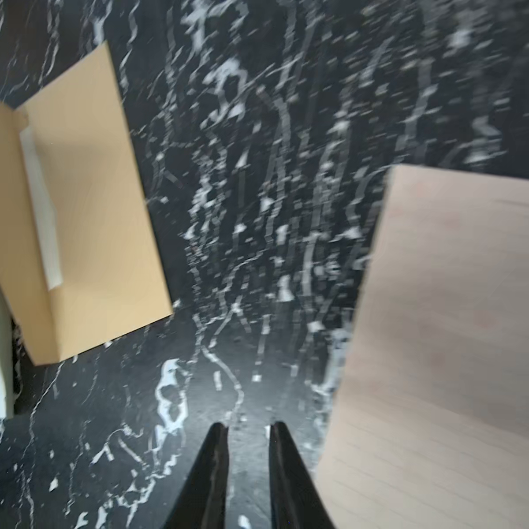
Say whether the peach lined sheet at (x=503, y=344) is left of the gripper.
no
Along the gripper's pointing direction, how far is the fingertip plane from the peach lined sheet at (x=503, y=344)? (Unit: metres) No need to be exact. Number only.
0.04
